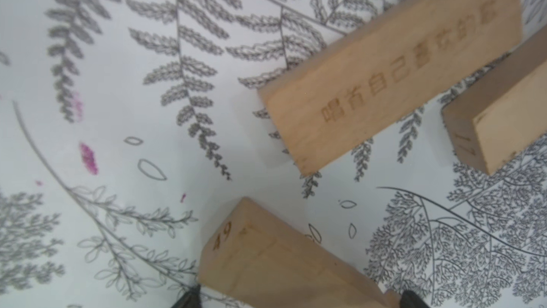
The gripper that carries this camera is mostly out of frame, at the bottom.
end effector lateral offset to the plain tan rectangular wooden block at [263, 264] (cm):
1.1 left
